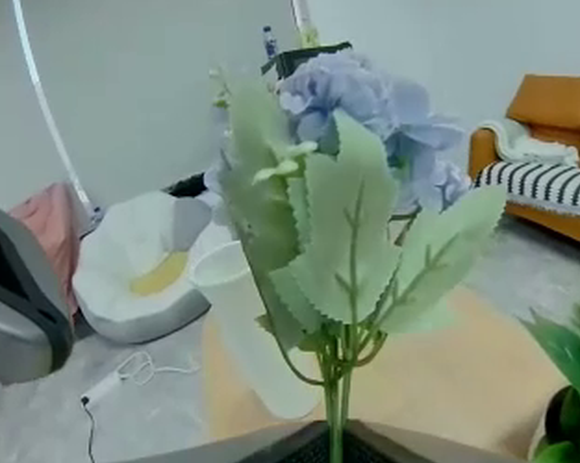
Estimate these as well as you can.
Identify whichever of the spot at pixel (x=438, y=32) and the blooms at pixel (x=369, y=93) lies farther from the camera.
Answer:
the spot at pixel (x=438, y=32)
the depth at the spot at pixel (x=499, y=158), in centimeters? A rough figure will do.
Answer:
130 cm
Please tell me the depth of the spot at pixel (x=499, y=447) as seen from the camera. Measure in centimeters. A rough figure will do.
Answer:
21 cm
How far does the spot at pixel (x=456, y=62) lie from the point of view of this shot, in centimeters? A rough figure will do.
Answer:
183 cm
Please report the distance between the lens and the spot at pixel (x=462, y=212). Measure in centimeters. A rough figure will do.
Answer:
10 cm
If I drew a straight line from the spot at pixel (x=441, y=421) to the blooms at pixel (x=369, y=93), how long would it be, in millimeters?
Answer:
365 mm
